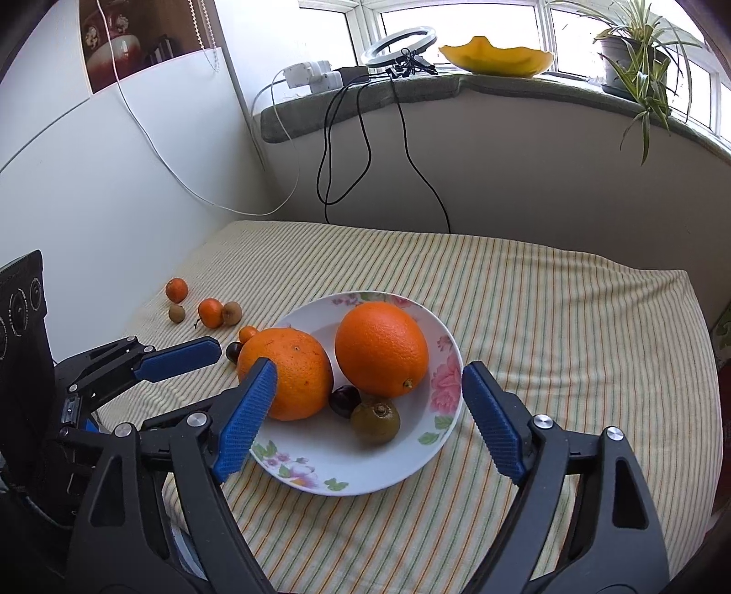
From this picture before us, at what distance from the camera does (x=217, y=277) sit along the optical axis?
39.3 cm

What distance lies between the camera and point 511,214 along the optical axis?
414mm

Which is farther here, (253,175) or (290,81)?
(253,175)

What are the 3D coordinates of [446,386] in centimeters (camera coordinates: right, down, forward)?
(5.5, 6.8, 18.1)

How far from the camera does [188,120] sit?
0.391 meters

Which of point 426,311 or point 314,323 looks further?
point 314,323

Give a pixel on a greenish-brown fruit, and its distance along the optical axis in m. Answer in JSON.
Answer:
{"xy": [375, 421], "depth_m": 0.165}

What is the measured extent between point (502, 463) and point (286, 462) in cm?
14.8

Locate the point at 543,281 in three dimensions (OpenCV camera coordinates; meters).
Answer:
(0.186, -0.007, 0.255)

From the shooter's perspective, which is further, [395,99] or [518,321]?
[395,99]

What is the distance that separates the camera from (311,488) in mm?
138

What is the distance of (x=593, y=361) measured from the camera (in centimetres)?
18.0

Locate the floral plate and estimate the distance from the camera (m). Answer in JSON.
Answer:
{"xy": [319, 475], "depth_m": 0.150}

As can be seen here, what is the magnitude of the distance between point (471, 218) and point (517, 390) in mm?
345

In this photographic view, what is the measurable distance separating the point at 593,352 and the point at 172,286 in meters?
0.537

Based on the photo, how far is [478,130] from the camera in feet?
1.134

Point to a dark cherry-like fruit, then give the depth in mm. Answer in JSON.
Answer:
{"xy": [343, 400], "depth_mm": 192}

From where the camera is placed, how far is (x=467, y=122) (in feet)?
1.131

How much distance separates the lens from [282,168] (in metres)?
0.555

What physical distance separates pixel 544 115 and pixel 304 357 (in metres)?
0.421
